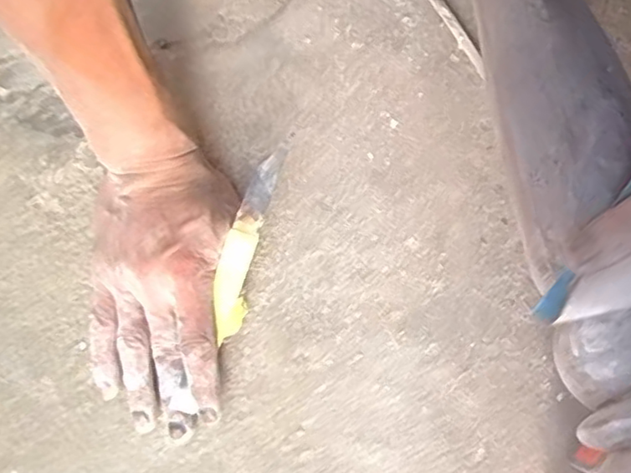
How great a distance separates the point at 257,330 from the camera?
0.397 m

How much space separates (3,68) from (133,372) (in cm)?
24.1

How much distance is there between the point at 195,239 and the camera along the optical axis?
363 millimetres

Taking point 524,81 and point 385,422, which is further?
point 385,422

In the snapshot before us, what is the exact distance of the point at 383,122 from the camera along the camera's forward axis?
1.421 ft

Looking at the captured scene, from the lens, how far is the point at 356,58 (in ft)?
1.457

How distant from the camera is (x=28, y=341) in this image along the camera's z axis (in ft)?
1.291

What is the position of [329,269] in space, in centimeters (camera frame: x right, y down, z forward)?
(0.9, 2.2, 40.9)

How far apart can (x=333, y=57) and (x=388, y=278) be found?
0.165 metres

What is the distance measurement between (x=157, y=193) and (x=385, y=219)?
0.493 feet

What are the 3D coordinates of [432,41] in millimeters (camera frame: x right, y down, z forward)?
(85, -142, 447)

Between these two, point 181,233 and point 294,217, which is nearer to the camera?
point 181,233

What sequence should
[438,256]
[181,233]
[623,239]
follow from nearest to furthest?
[623,239]
[181,233]
[438,256]

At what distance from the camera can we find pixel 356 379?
1.290 ft

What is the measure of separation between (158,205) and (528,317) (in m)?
0.246

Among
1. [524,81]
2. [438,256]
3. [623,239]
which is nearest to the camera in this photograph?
[623,239]

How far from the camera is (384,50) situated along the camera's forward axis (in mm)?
446

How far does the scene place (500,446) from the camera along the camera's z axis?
15.18 inches

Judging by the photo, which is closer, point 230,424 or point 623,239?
point 623,239

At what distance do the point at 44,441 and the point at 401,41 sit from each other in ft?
1.176

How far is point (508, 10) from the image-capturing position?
1.035 ft

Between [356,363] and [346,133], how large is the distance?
0.158 metres

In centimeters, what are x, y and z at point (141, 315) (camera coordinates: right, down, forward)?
(-10.5, 4.8, 37.2)
